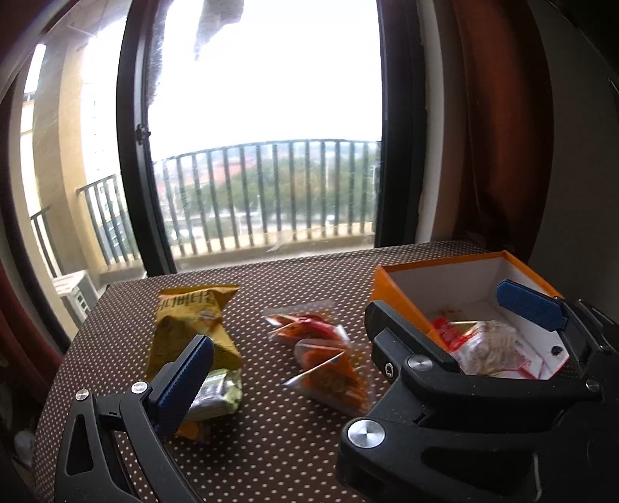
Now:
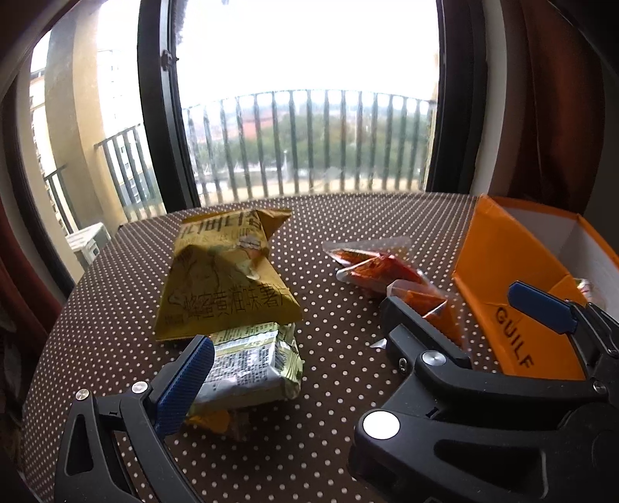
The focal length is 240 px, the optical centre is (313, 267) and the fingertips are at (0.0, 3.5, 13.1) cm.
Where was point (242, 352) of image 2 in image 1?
[203, 387]
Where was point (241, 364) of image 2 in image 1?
[202, 393]
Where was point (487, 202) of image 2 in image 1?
[380, 273]
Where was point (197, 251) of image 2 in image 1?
[172, 320]
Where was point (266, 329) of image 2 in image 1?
[219, 373]
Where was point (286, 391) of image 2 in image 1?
[227, 409]
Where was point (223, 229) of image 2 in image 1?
[189, 305]
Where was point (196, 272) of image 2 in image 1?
[173, 334]
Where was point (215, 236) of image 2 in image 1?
[184, 310]
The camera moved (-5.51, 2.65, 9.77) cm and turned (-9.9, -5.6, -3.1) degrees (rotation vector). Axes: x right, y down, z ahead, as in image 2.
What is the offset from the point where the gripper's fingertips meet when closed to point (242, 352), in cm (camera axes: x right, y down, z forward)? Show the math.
Same point in image 1: (203, 387)
Lens distortion: too large to triangulate
Estimated depth ≈ 15.2 cm
Right of the camera ≈ -4.8 cm
Down from the camera ≈ 5.8 cm
Offset = (right, down, depth) - fingertips = (-4.8, 5.8, 15.2) - (0.0, 3.5, 13.1) = (-4.8, 2.3, 2.1) cm
Between the fingers? no
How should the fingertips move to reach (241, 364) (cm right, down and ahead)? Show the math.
Same point in image 1: (202, 393)
Lens distortion: too large to triangulate
Estimated depth ≈ 14.0 cm
Right of the camera ≈ -4.6 cm
Down from the camera ≈ 6.2 cm
Offset = (right, down, depth) - fingertips = (-4.6, 6.2, 14.0) - (0.0, 3.5, 13.1) = (-4.6, 2.7, 0.9) cm
Between the fingers? no
